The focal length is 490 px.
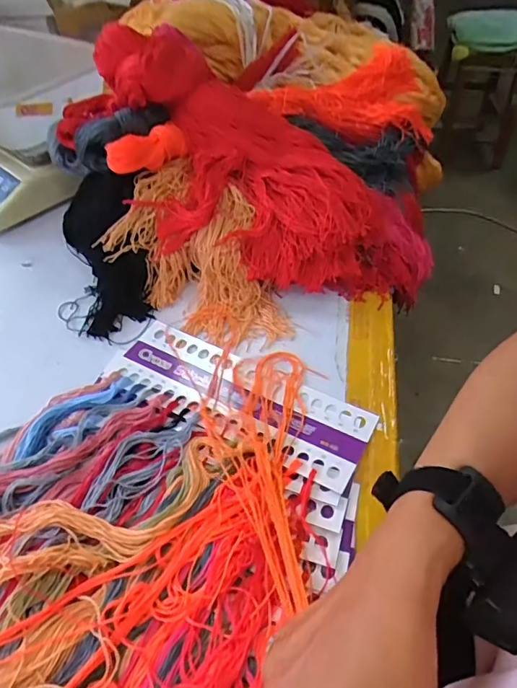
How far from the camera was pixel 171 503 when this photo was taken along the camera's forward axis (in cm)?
35.7

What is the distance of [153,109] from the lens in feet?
1.85

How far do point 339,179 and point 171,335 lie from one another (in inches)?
9.56

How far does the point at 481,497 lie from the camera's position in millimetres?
267

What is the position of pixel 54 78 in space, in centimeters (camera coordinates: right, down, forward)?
(-35.0, -45.6, 83.4)

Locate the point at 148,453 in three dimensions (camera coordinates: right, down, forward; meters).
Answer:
(-0.090, 0.090, 0.399)

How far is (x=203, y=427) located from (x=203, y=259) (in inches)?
7.74

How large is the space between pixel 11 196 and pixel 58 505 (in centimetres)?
43.6

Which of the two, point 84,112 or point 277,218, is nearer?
point 277,218

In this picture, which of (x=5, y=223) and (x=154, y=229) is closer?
(x=154, y=229)

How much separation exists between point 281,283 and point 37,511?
1.000ft

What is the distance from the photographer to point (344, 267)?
0.51 m

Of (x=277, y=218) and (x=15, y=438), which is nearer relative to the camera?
(x=15, y=438)

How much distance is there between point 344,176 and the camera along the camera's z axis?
522mm

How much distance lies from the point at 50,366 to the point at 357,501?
1.046 ft

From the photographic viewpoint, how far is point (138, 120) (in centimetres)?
57.0

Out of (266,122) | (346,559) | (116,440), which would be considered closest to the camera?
(346,559)

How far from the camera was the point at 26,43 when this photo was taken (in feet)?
2.60

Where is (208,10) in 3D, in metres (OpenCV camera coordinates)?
(-0.073, -0.487, 0.709)

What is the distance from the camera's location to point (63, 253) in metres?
0.59

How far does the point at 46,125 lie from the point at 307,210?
0.37 m

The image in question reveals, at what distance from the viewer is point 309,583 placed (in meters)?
0.33

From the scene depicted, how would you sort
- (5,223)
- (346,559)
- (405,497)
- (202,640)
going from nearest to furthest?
(405,497) < (202,640) < (346,559) < (5,223)
